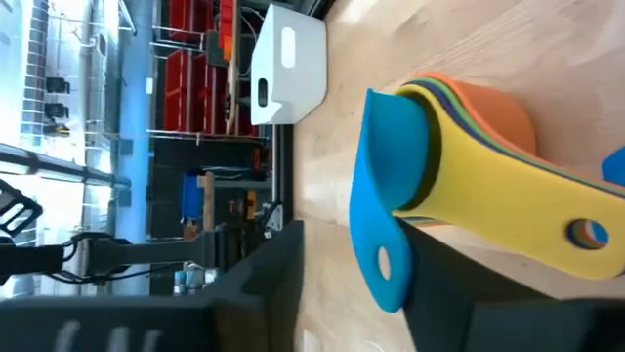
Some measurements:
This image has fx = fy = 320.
Query: Could you tell me how far apart the spot at pixel <381, 88> and the spot at pixel <527, 72> really are?
Result: 0.155 m.
Query: Let me know the depth of the spot at pixel <435, 68>.
Result: 0.241 m.
Query: Of the two, the spot at pixel <527, 72> and the spot at pixel <300, 240>, which is closest to the camera?
Result: The spot at pixel <300, 240>.
Query: So how far away from us is the spot at pixel <175, 206> in this picture?
Result: 4.350 m.
Query: Distance between the spot at pixel <308, 283> and the spot at pixel <435, 68> please
Result: 0.389 m.
